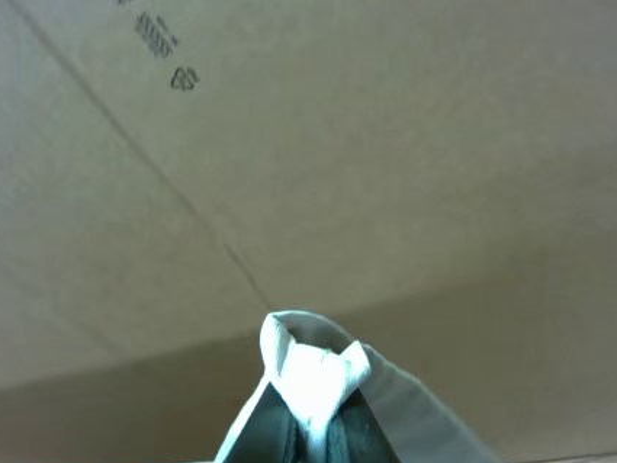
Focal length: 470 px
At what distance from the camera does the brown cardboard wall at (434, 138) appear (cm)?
24.5 cm
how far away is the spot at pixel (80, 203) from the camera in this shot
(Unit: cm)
28.6 cm
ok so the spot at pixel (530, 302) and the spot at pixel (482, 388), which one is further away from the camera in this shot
the spot at pixel (482, 388)
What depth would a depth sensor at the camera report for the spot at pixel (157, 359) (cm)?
40.6 cm
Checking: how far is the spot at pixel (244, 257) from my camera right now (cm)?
31.2 cm
